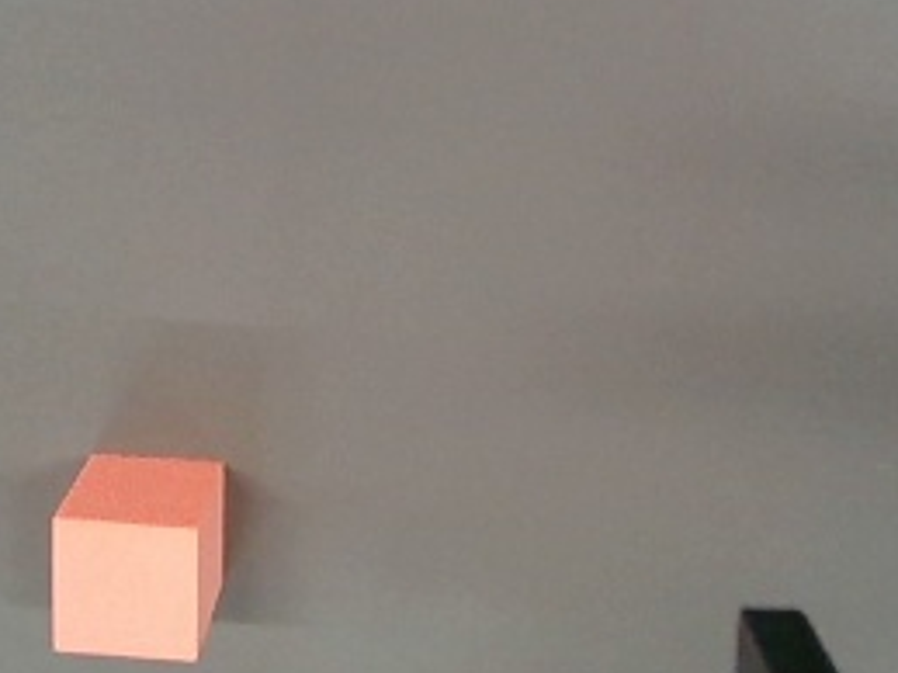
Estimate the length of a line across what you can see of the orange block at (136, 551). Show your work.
Real span ≈ 8.1 cm
Edge pixels: (130, 658), (142, 460)
Apparent span = √((142 − 130)² + (658 − 460)²) = 198 px
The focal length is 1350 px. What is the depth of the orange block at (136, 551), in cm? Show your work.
Depth = focal length × real span ÷ apparent span = 1350 × 8.1 ÷ 198 = 55.2 cm
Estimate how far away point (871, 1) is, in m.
0.543
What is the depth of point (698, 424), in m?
0.591
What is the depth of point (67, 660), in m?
0.627
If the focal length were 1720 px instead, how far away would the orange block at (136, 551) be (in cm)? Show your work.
Depth = focal length × real span ÷ apparent span = 1720 × 8.1 ÷ 198 = 70.4 cm
